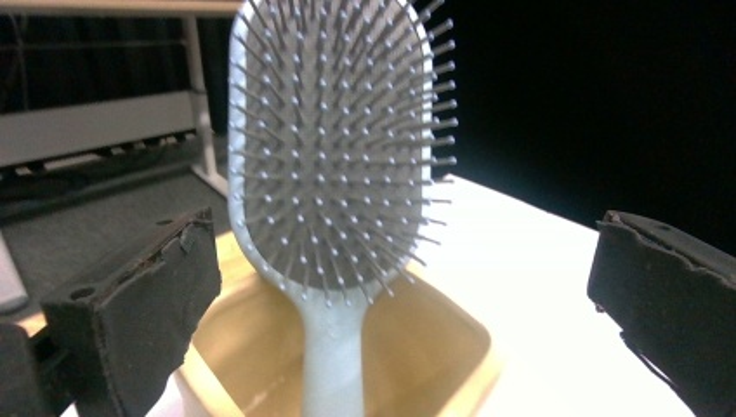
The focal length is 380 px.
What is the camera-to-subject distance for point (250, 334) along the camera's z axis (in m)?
0.14

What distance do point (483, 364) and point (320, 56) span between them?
0.10 m

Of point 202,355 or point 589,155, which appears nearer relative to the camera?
point 202,355

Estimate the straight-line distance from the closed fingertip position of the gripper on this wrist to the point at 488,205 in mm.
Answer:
332

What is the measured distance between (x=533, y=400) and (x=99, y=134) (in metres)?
1.58

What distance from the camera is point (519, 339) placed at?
0.26 m

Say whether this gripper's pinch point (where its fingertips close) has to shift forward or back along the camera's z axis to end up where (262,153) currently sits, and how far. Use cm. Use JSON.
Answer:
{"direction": "back", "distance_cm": 2.4}

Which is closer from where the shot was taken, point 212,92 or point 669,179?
point 669,179

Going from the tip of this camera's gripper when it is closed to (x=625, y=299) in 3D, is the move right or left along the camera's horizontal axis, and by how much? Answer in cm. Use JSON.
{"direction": "right", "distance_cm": 4.4}

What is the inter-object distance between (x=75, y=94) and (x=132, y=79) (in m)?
0.21

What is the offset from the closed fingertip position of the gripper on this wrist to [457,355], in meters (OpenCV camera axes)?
(0.023, 0.047, 0.025)

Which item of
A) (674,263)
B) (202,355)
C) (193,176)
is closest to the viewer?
(674,263)

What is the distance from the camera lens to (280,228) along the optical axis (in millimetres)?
95

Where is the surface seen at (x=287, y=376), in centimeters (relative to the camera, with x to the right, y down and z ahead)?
(-3.6, 7.7, 17.1)

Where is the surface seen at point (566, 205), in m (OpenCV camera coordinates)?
(0.272, -0.003, 0.508)

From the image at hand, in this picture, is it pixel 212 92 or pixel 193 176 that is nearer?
pixel 193 176

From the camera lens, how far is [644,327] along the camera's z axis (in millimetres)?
74

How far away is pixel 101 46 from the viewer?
136.1 centimetres

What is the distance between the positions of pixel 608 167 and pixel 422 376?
428mm

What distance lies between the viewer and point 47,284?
1.10 metres

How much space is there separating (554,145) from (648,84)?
0.389 ft

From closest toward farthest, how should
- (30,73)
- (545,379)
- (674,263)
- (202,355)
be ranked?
(674,263), (202,355), (545,379), (30,73)

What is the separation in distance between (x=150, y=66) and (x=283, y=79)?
1.75 m

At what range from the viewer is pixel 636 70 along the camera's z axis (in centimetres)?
40.7

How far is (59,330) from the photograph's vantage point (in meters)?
0.05

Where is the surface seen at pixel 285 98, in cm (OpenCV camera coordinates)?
(-1.8, -2.5, 8.5)

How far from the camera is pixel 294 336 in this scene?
0.534 ft
